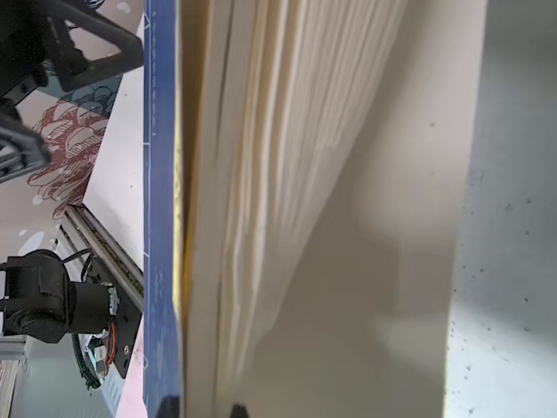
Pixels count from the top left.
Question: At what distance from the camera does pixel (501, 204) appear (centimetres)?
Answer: 26.2 cm

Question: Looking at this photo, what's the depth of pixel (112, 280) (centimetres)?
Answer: 54.4 cm

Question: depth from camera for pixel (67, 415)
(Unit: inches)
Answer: 22.4 in

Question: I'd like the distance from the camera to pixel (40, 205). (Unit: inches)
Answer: 28.4 in

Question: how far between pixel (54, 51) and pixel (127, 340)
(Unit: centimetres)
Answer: 36.1 cm

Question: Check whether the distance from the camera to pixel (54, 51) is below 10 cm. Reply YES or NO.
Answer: NO

